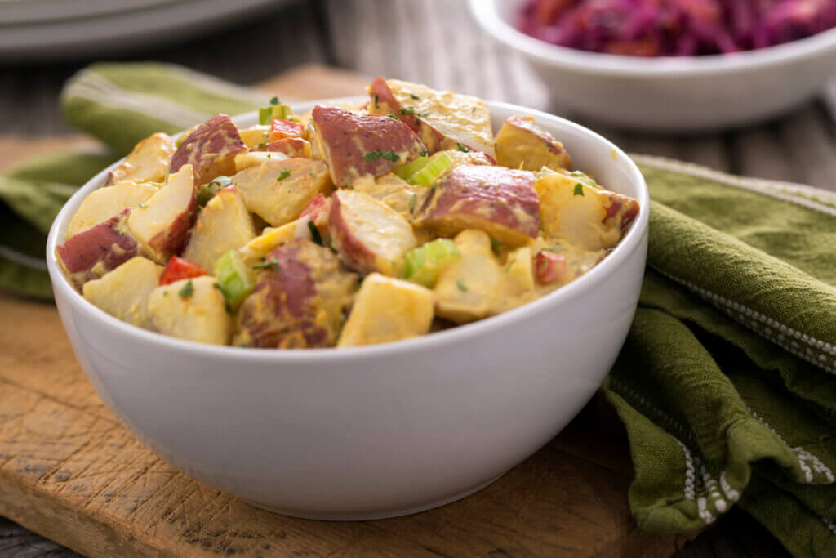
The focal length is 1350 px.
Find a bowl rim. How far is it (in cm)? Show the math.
Pixel: (380, 348)
Edges: (59, 298), (639, 243)
Apparent span = √((639 − 59)² + (298 − 243)²) = 583 px
Actual span ≈ 14.9 cm
Depth = focal length × actual span / apparent span = 1350 × 14.9 / 583 = 34.5 cm
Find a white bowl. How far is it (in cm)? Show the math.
Pixel: (369, 391)
Edges: (126, 425), (624, 337)
Apparent span = √((624 − 126)² + (425 − 337)²) = 506 px
Actual span ≈ 13.1 cm
Depth = focal length × actual span / apparent span = 1350 × 13.1 / 506 = 35.0 cm
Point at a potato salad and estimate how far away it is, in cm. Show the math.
Pixel: (340, 224)
Edges: (56, 249), (633, 199)
Apparent span = √((633 − 56)² + (249 − 199)²) = 579 px
Actual span ≈ 15.9 cm
Depth = focal length × actual span / apparent span = 1350 × 15.9 / 579 = 37.1 cm
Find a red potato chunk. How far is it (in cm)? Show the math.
Pixel: (482, 203)
Edges: (424, 202), (539, 207)
Apparent span = √((539 − 424)² + (207 − 202)²) = 115 px
Actual span ≈ 3.1 cm
Depth = focal length × actual span / apparent span = 1350 × 3.1 / 115 = 36.4 cm
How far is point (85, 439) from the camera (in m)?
0.44
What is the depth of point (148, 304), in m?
0.36
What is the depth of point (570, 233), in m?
0.38
